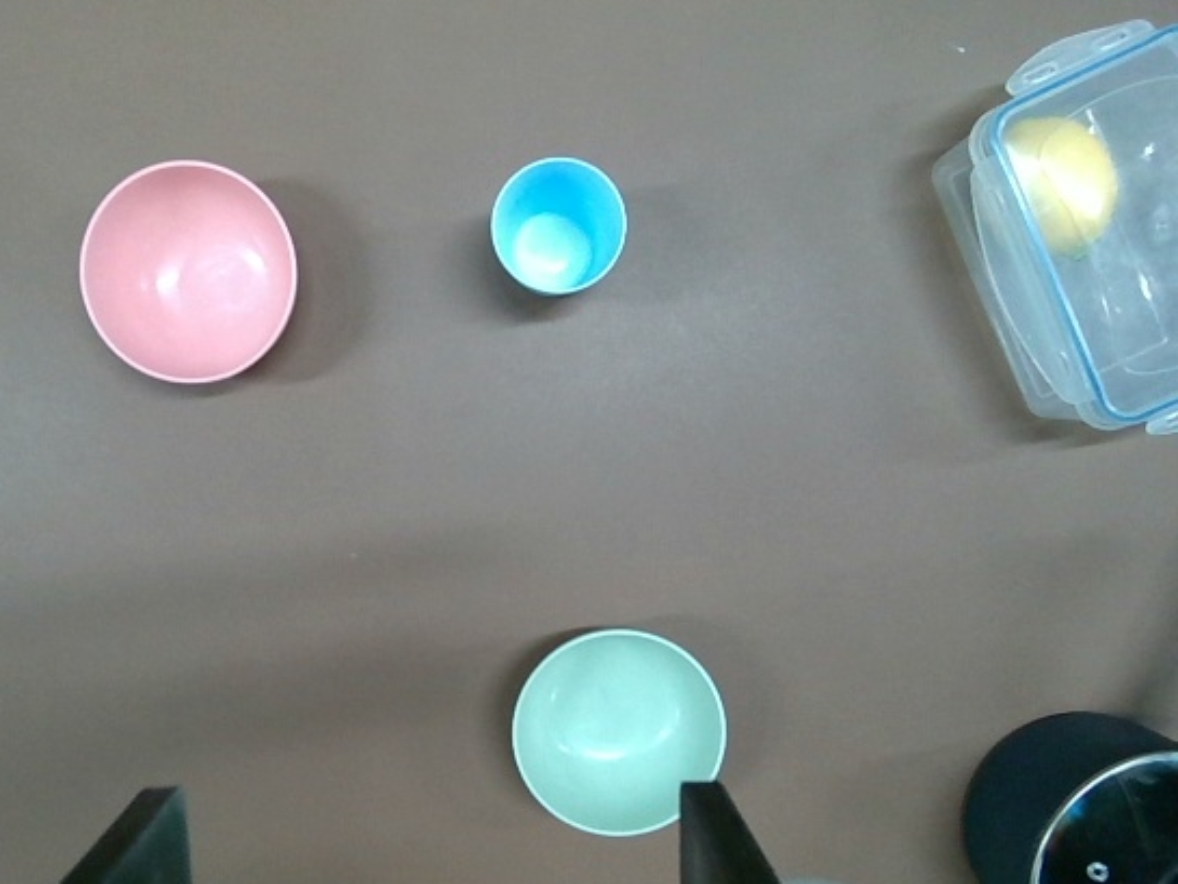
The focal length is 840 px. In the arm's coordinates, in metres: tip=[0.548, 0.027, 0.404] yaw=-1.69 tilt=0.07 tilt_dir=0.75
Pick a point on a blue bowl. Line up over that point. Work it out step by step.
Blue bowl: at (560, 210)
Going straight down, the gripper lands at: (500, 532)
Offset right in the picture ≈ 0.042 m
Offset up in the picture ≈ 0.211 m
Picture right, in the arm's axes = (cos(yaw), sin(yaw)) = (cos(-1.69), sin(-1.69)) = (-0.119, -0.993)
Picture up, in the arm's axes = (-sin(yaw), cos(yaw)) = (0.993, -0.119)
Move = offset right × picture right + offset up × picture up = 0.042 × (-0.119, -0.993) + 0.211 × (0.993, -0.119) = (0.205, -0.067) m
Goal = tip + move = (0.548, 0.027) + (0.205, -0.067) = (0.753, -0.040) m
Distance to move = √(0.205² + (-0.067)²) = 0.216 m
Lined up to begin with (within 0.02 m)? 0.216 ≥ 0.02, so no
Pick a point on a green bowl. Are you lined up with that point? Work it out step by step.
Green bowl: at (619, 712)
Going straight down, the gripper lands at: (500, 532)
Offset right in the picture ≈ 0.079 m
Offset up in the picture ≈ -0.125 m
Picture right, in the arm's axes = (cos(yaw), sin(yaw)) = (cos(-1.69), sin(-1.69)) = (-0.119, -0.993)
Picture up, in the arm's axes = (-sin(yaw), cos(yaw)) = (0.993, -0.119)
Move = offset right × picture right + offset up × picture up = 0.079 × (-0.119, -0.993) + (-0.125) × (0.993, -0.119) = (-0.134, -0.064) m
Goal = tip + move = (0.548, 0.027) + (-0.134, -0.064) = (0.414, -0.037) m
Distance to move = √((-0.134)² + (-0.064)²) = 0.148 m
Lined up (within 0.02 m)? 0.148 ≥ 0.02, so no
